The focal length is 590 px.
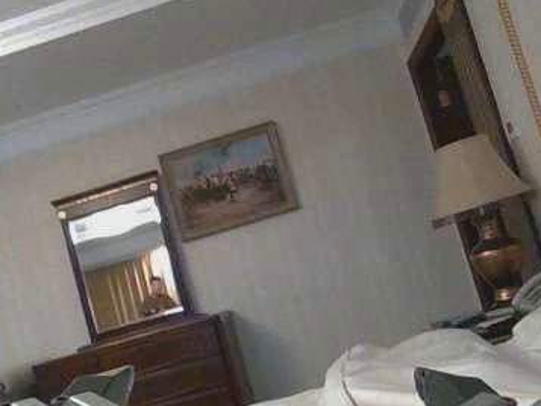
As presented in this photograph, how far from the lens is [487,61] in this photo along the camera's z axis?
8.608 ft

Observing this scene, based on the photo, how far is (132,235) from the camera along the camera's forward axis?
3813 mm

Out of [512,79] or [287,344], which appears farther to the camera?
[287,344]

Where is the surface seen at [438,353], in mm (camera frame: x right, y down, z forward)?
(410, 369, 1442)

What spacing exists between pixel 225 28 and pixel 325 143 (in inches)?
37.27

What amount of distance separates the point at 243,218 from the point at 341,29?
1.381 metres

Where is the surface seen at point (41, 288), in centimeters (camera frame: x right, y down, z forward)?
(-151.0, 56.5, 382.8)

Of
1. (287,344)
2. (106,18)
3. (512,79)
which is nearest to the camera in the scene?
(512,79)

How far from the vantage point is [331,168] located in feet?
12.578

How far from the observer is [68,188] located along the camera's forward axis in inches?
153.84

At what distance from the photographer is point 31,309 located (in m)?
3.812

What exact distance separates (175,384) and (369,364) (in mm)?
2028

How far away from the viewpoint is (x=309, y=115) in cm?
388.4

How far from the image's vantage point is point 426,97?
3732 millimetres

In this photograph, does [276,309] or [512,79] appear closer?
[512,79]

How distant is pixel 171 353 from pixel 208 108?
1.612 metres

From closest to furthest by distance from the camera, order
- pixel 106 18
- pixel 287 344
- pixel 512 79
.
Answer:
pixel 512 79 → pixel 106 18 → pixel 287 344

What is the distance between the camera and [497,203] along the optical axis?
237.7 cm

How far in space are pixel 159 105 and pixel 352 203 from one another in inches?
55.71

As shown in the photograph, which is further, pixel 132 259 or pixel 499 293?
pixel 132 259

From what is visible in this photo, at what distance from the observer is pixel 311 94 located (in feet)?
12.799

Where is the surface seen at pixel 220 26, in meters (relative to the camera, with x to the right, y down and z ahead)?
(-0.291, -1.017, 3.489)

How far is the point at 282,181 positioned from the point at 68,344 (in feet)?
5.744
